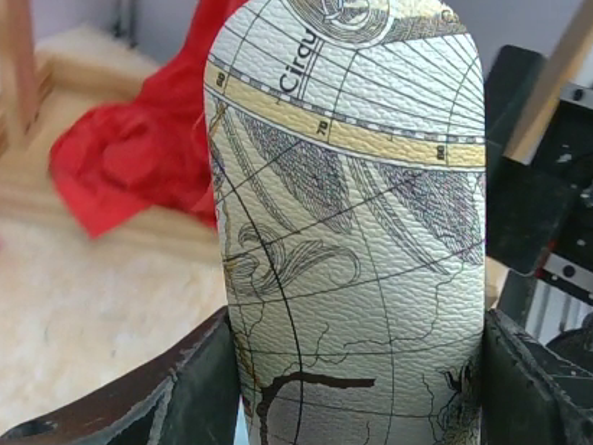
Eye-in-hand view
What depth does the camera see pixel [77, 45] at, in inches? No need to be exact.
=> It's roughly 33 inches from the lens.
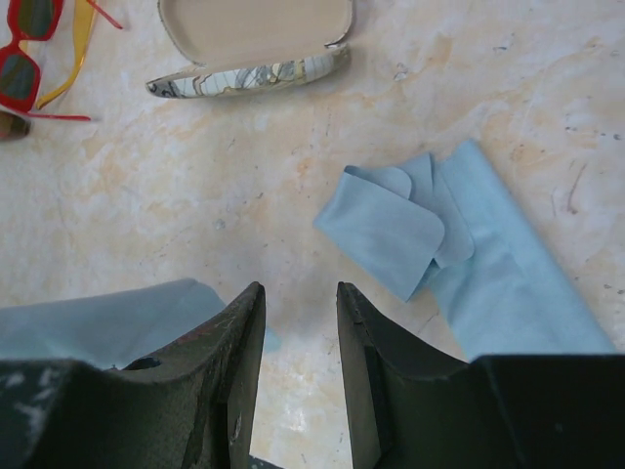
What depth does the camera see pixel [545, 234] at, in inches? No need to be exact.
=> It's roughly 8 inches from the lens.
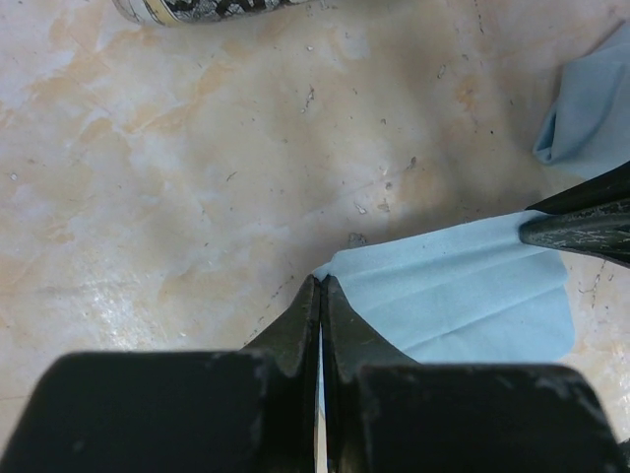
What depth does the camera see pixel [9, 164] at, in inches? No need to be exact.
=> It's roughly 6 inches from the lens.
